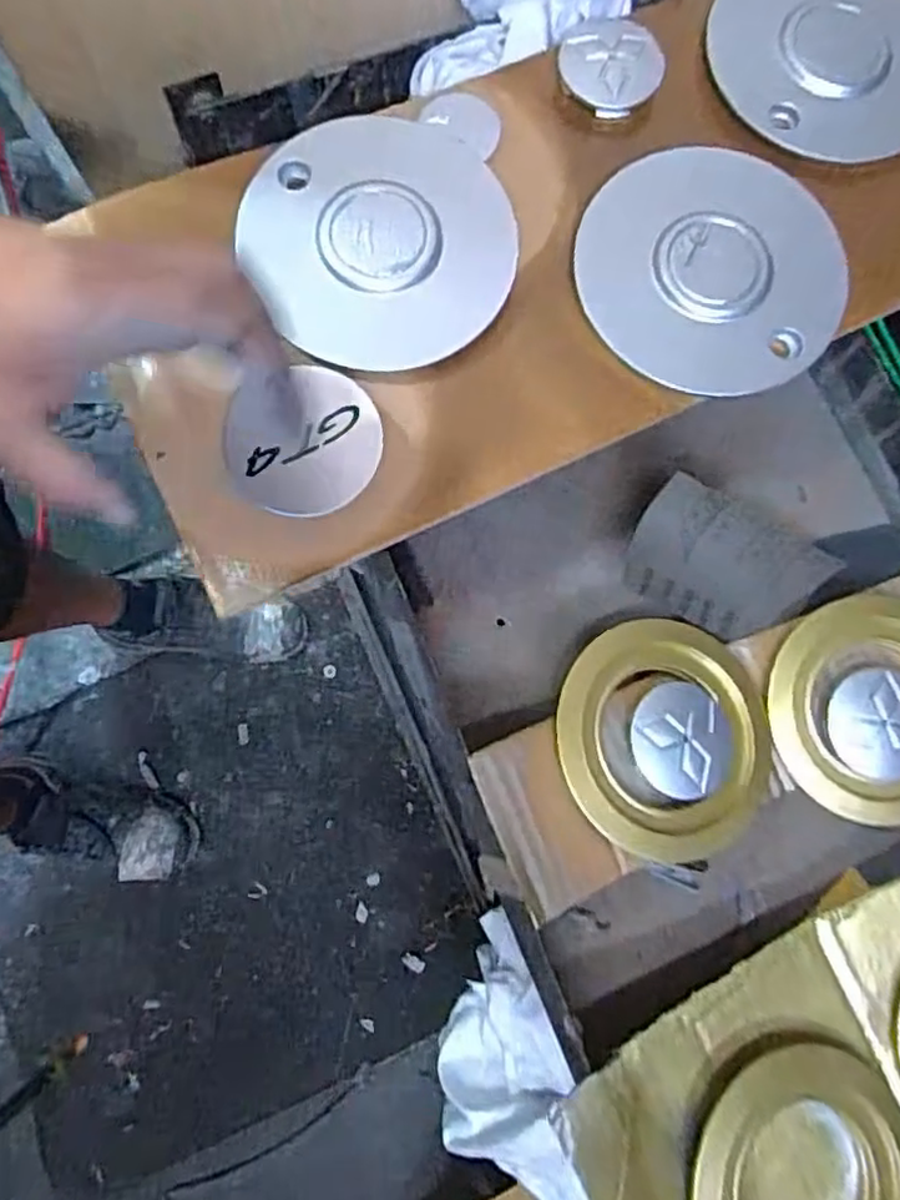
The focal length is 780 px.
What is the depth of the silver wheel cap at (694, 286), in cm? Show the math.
Endpoints: (571, 270), (849, 270)
Actual size ≈ 14.8 cm
Size in pixels = 849 - 571 = 278 px
Depth = focal length * actual size / size in pixels = 780 * 14.8 / 278 = 41.5 cm
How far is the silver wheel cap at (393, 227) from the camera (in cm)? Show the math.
Endpoints: (235, 243), (518, 243)
Actual size ≈ 14.7 cm
Size in pixels = 518 - 235 = 283 px
Depth = focal length * actual size / size in pixels = 780 * 14.7 / 283 = 40.5 cm
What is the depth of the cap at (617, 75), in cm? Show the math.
Endpoints: (556, 68), (665, 68)
Actual size ≈ 6.1 cm
Size in pixels = 665 - 556 = 109 px
Depth = focal length * actual size / size in pixels = 780 * 6.1 / 109 = 43.7 cm
